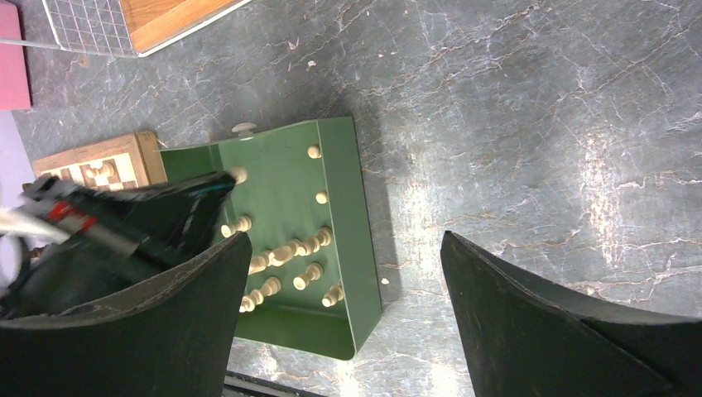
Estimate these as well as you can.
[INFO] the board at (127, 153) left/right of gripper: left
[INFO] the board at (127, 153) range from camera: 42.4 centimetres
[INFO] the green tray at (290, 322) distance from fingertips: 25.0 centimetres
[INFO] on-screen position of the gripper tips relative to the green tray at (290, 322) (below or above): above
